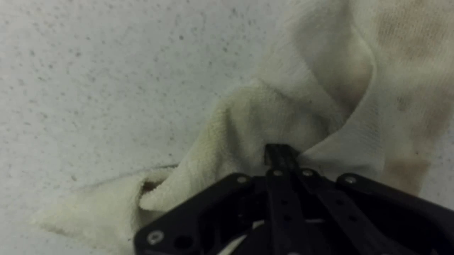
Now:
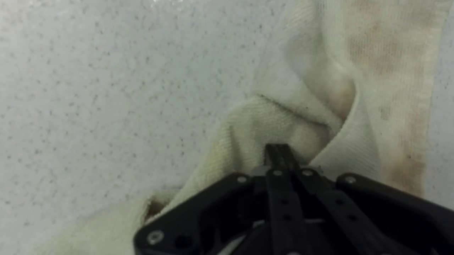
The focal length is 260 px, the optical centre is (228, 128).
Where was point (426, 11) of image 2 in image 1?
out of view
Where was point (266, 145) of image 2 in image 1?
moved
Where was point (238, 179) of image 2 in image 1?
on the gripper
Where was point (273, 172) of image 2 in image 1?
on the gripper
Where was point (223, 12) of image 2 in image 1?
out of view
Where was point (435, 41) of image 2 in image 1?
out of view
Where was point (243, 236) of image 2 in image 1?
on the gripper
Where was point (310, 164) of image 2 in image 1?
moved
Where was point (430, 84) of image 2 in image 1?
out of view
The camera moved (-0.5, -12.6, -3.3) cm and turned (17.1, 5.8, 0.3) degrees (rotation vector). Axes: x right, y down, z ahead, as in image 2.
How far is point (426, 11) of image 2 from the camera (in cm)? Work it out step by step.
In image 1: out of view, so can't triangulate
Depth: about 17.8 cm
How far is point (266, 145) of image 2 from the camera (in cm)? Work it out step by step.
In image 1: it moved, so can't triangulate
Depth: about 16.5 cm
